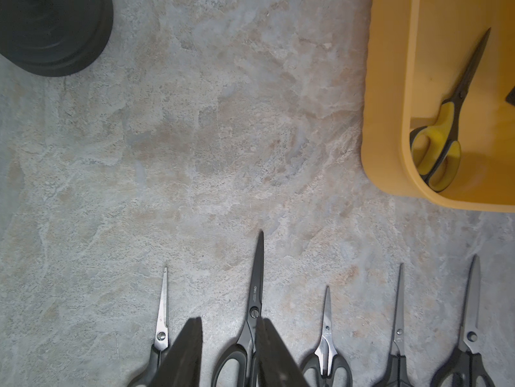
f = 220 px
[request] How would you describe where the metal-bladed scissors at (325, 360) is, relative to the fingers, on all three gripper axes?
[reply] Right by 9.5 centimeters / down by 15.2 centimeters / forward by 6.5 centimeters
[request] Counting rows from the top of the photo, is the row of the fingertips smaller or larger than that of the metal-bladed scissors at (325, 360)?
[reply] Smaller
